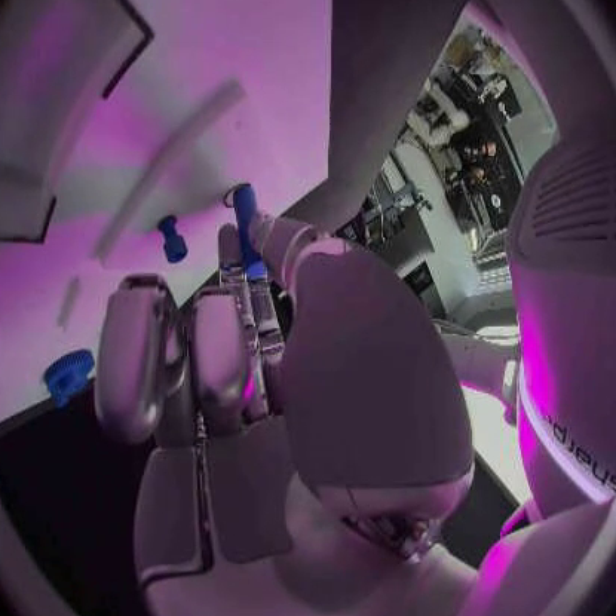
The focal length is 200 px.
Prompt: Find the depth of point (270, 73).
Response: Depth: 6.5 cm.

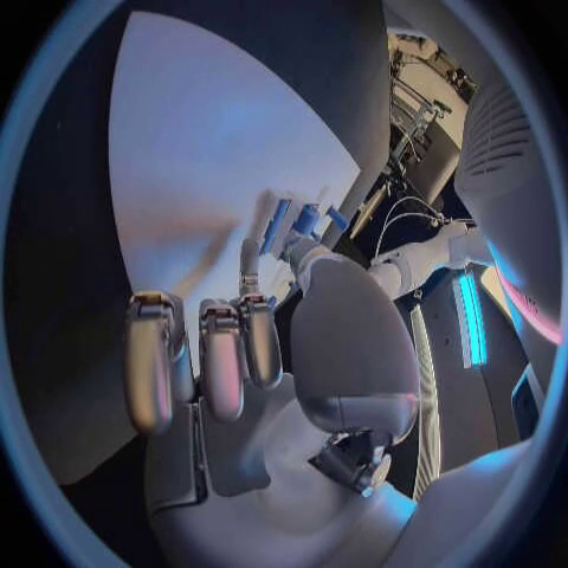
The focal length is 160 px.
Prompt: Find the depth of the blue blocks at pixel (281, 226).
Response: Depth: 15.4 cm.

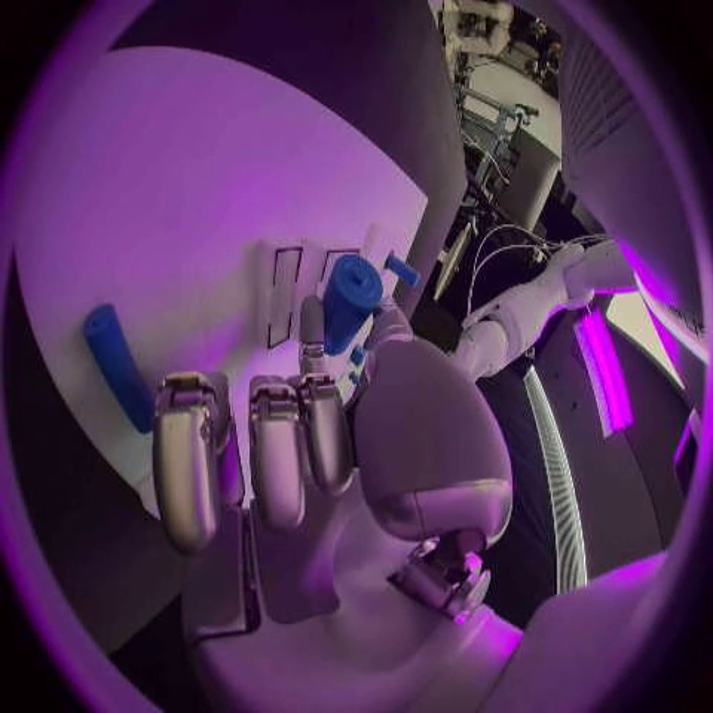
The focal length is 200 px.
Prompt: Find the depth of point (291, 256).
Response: Depth: 9.9 cm.

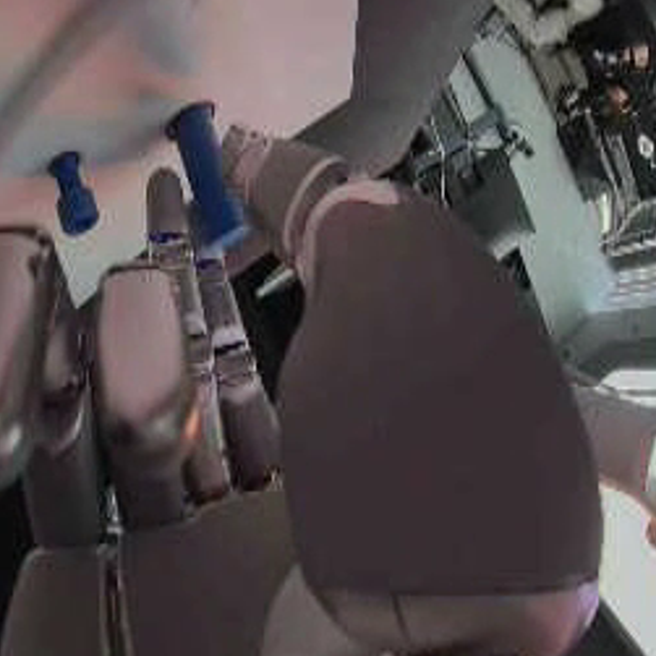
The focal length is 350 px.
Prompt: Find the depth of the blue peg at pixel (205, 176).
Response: Depth: 11.4 cm.

